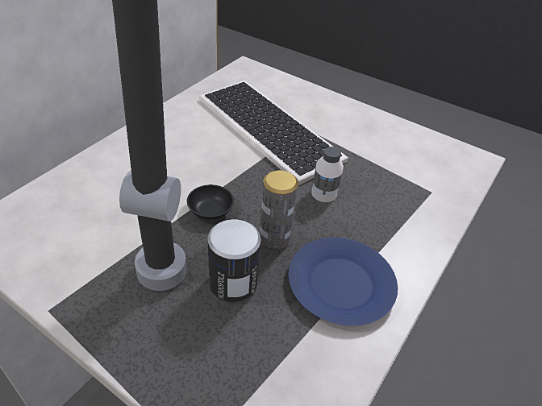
distance from camera to the bottle seen at (327, 176) ... 84 centimeters
distance from camera to the can seen at (277, 209) ... 72 centimeters
distance from camera to the bowl seen at (210, 201) ... 86 centimeters
distance from camera to the spot at (400, 401) ... 157 centimeters
distance from camera to the spot at (142, 178) ... 59 centimeters
distance from camera to the spot at (63, 358) ... 137 centimeters
